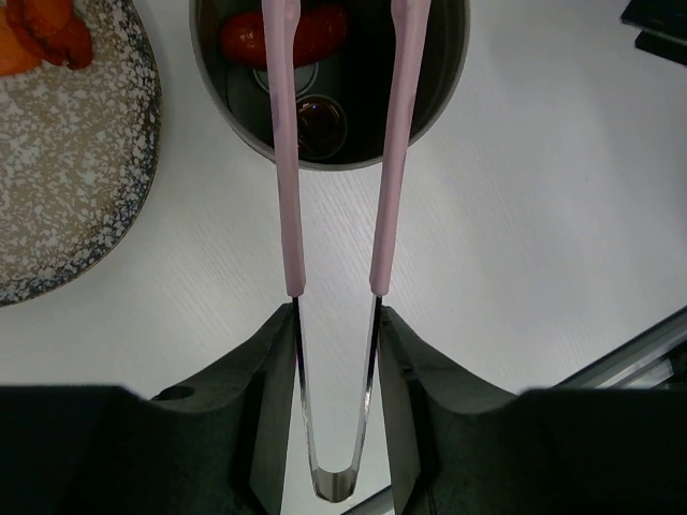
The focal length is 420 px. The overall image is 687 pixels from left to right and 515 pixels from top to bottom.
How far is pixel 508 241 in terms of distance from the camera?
358 millimetres

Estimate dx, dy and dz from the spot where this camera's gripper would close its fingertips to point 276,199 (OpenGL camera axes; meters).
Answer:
(-0.049, 0.066, -0.163)

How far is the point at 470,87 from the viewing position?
32.1 cm

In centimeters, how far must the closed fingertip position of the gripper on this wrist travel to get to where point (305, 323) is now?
19.5

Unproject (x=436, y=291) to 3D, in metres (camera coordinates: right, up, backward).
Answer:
(0.077, -0.025, -0.355)

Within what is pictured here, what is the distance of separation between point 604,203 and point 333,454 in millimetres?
329

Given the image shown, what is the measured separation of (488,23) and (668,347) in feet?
1.175

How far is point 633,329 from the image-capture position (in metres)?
0.406

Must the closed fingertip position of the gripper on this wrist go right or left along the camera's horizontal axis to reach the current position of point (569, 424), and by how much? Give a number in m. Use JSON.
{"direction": "right", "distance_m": 0.020}

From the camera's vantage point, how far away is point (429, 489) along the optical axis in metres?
0.069

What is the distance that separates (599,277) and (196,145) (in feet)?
1.195

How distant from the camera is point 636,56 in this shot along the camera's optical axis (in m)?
0.340

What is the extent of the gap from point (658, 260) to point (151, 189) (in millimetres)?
447

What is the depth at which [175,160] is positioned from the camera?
0.961 ft

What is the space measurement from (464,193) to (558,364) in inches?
7.73

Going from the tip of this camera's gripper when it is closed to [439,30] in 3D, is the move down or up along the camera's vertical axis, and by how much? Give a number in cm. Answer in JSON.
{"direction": "up", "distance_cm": 11.9}

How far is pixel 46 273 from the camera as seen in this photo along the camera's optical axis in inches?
10.99

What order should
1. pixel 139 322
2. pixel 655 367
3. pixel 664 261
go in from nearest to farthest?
pixel 139 322
pixel 664 261
pixel 655 367

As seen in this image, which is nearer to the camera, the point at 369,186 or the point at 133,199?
the point at 133,199

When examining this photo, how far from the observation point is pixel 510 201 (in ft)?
1.146

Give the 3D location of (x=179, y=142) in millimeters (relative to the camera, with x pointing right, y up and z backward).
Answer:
(-115, 83, -291)

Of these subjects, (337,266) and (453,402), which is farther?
(337,266)

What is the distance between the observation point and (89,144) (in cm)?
27.4

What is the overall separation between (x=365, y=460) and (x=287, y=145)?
341mm

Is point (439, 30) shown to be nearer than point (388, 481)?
Yes

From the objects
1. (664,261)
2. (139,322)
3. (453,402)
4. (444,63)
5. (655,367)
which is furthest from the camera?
(655,367)

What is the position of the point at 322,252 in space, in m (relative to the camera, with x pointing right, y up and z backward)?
(-0.018, 0.007, -0.329)
